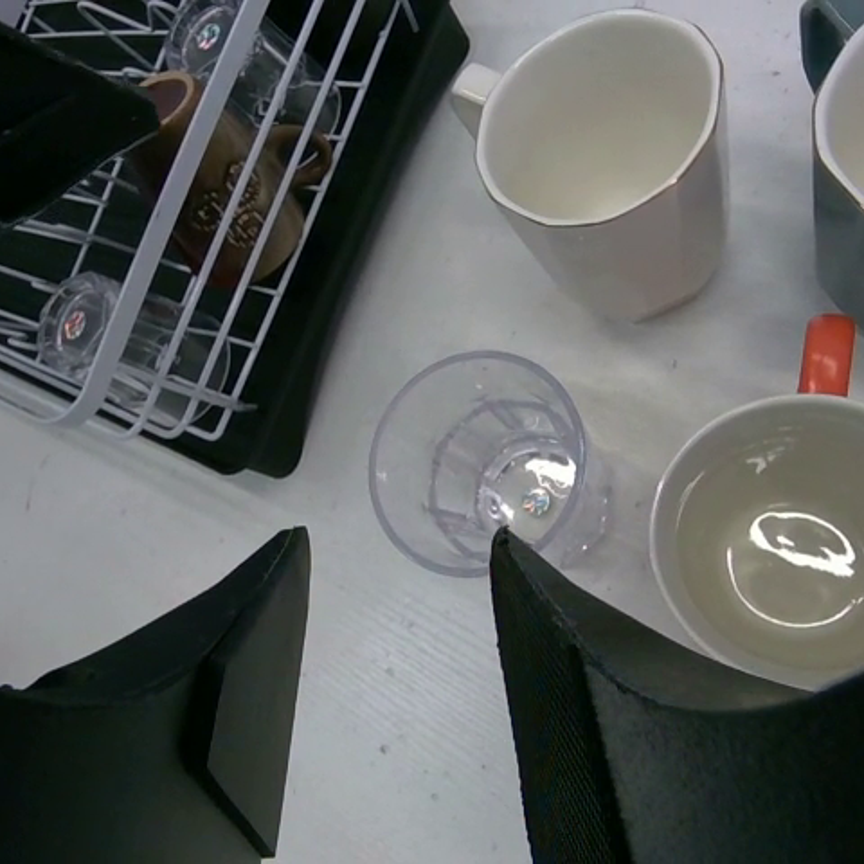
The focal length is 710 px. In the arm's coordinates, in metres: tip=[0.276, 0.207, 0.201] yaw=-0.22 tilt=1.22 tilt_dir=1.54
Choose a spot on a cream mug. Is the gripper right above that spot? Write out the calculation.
Cream mug: at (807, 539)
Where the gripper would land: (598, 596)
Offset right in the image ≈ 0.083 m
Offset up in the image ≈ 0.019 m
Image right, in the arm's axes = (cos(yaw), sin(yaw)) = (cos(-0.22), sin(-0.22)) = (0.976, -0.218)
Image up, in the arm's axes = (-sin(yaw), cos(yaw)) = (0.218, 0.976)
Move = offset right · image right + offset up · image up = 0.083 · (0.976, -0.218) + 0.019 · (0.218, 0.976) = (0.085, 0.000) m
Target = tip + move = (0.276, 0.207) + (0.085, 0.000) = (0.361, 0.207) m
Distance to move = √(0.085² + 0.000²) = 0.085 m
Lined up (within 0.02 m)? 0.085 ≥ 0.02, so no
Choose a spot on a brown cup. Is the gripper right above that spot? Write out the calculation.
Brown cup: at (175, 90)
Where the gripper would land: (598, 596)
Offset right in the image ≈ -0.130 m
Offset up in the image ≈ 0.207 m
Image right, in the arm's axes = (cos(yaw), sin(yaw)) = (cos(-0.22), sin(-0.22)) = (0.976, -0.218)
Image up, in the arm's axes = (-sin(yaw), cos(yaw)) = (0.218, 0.976)
Move = offset right · image right + offset up · image up = -0.130 · (0.976, -0.218) + 0.207 · (0.218, 0.976) = (-0.082, 0.230) m
Target = tip + move = (0.276, 0.207) + (-0.082, 0.230) = (0.194, 0.437) m
Distance to move = √((-0.082)² + 0.230²) = 0.244 m
Lined up (within 0.02 m)? 0.244 ≥ 0.02, so no
